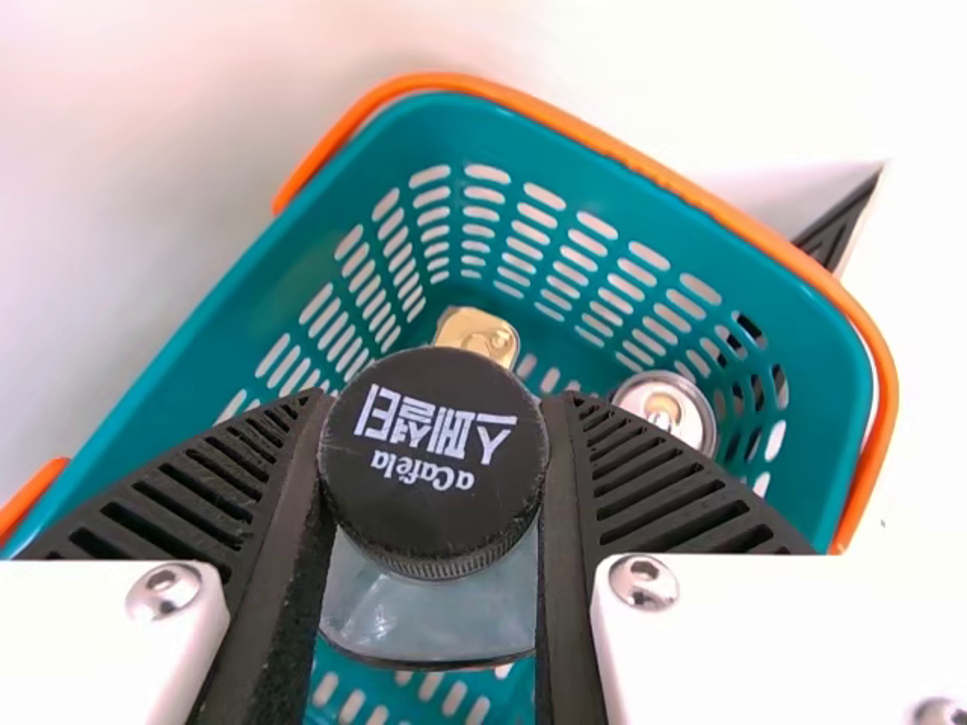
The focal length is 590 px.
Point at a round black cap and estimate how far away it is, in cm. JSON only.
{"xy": [434, 438], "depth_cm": 10.2}
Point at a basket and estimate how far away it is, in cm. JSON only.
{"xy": [455, 189], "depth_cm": 34.5}
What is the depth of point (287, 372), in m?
0.309
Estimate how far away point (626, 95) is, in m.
0.423
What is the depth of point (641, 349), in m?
0.403
